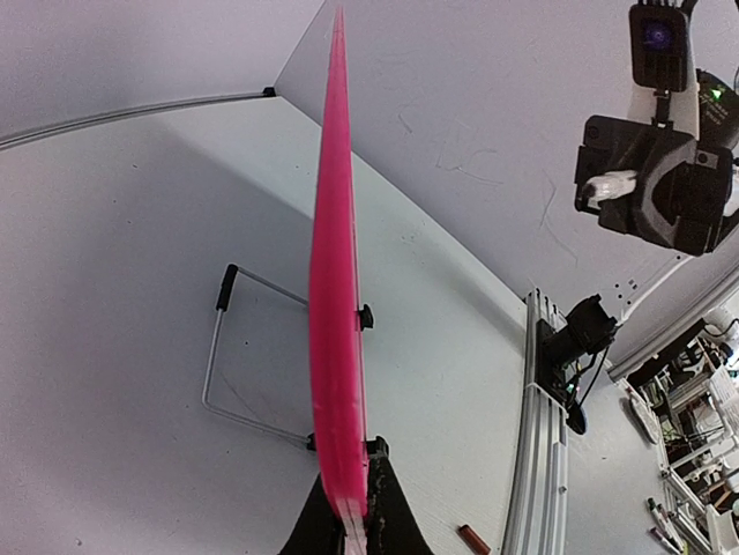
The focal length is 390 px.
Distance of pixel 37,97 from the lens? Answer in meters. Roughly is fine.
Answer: Around 0.34 meters.
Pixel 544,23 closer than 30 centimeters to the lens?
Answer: No.
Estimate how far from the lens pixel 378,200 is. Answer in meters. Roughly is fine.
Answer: Maybe 0.71 meters.
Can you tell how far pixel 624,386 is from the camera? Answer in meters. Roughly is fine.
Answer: Close to 0.82 meters.
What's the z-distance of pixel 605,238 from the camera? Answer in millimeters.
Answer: 699 millimeters, roughly.
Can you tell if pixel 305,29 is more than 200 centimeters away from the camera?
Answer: No.
